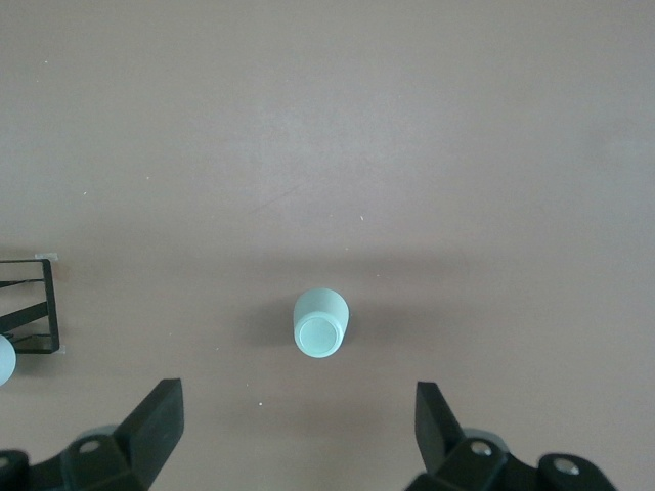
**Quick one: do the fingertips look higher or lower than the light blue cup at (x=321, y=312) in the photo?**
lower

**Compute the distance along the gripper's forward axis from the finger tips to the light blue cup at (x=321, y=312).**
28.6 cm

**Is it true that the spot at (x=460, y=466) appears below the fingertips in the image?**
yes

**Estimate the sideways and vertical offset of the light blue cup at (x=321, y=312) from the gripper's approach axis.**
0.4 cm right, 4.8 cm down

